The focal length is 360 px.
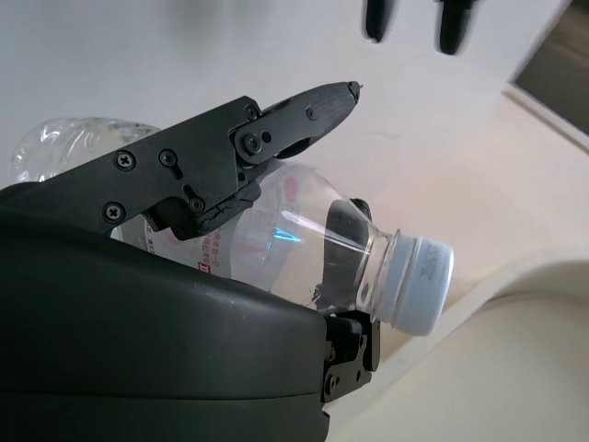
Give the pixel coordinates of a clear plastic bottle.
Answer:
(309, 244)

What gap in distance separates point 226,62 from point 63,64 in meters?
0.12

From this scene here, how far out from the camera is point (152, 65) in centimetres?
26.8

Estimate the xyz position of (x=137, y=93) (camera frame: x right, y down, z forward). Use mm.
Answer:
(-126, -98, 275)

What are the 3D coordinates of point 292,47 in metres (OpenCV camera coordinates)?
(-0.009, -0.161, 0.333)

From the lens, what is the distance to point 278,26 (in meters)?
0.31

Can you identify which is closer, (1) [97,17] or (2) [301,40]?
(1) [97,17]

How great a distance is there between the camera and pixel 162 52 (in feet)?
0.87

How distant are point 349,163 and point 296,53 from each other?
0.20 meters

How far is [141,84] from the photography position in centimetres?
27.2

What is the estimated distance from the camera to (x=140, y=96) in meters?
0.28

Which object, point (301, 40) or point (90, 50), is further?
point (301, 40)

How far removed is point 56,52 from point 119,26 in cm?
4.3

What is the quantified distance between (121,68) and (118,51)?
0.01 m

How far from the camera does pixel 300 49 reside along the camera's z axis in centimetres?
34.0

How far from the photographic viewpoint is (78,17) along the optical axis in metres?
0.22

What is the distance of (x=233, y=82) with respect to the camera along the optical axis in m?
0.32

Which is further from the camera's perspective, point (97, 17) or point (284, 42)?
point (284, 42)
